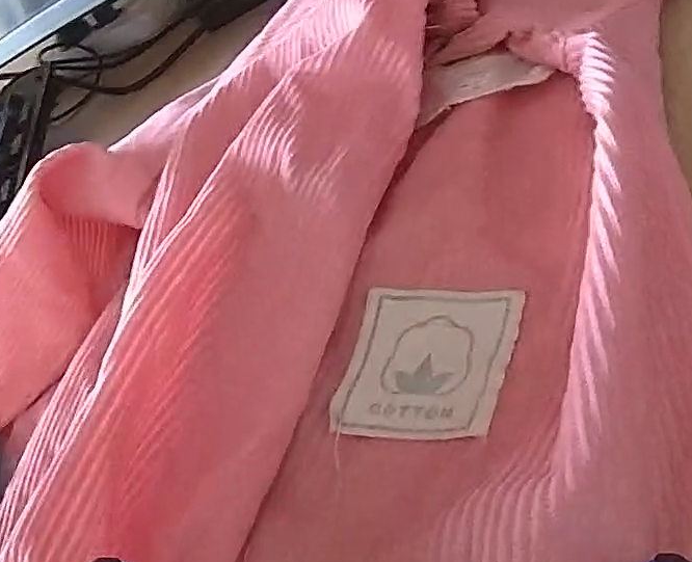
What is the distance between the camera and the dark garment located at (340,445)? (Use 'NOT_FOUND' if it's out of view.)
NOT_FOUND
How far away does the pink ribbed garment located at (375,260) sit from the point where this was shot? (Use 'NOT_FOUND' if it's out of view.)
0.242 metres
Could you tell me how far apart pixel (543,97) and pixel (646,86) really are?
0.041 metres
